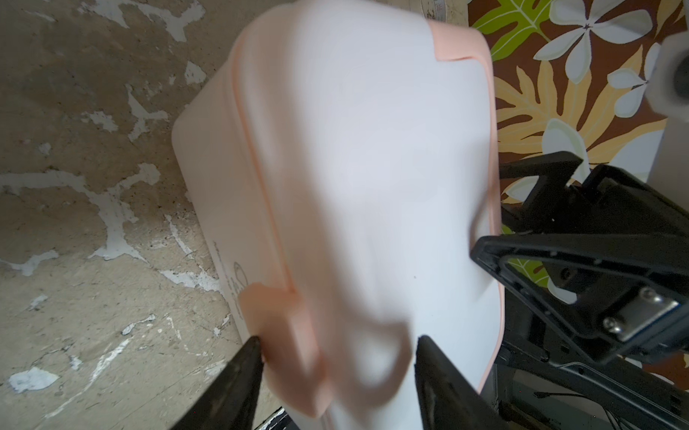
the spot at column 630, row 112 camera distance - 42.6cm
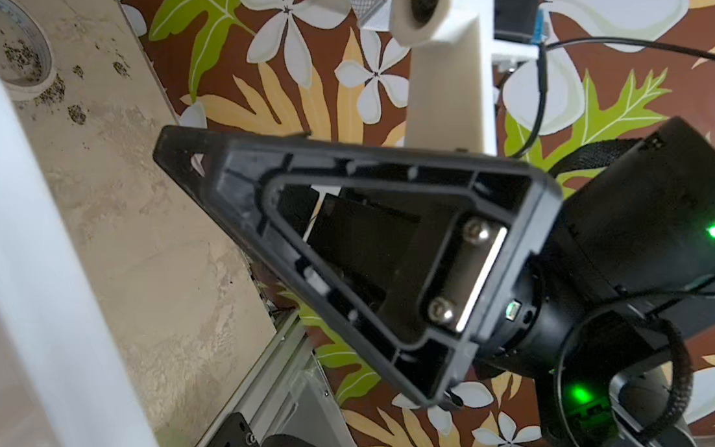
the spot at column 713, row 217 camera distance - 17.2cm
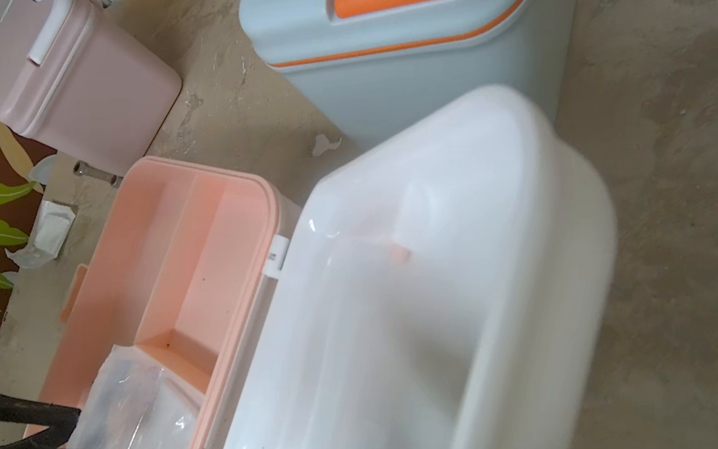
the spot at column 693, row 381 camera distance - 22.9cm
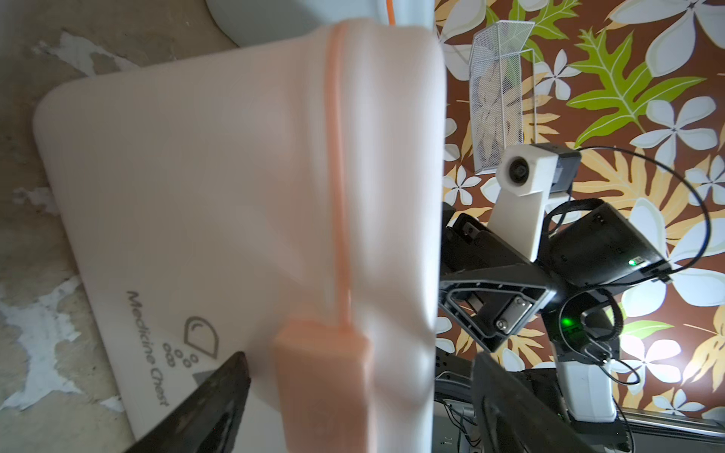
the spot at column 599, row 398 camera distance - 32.2cm
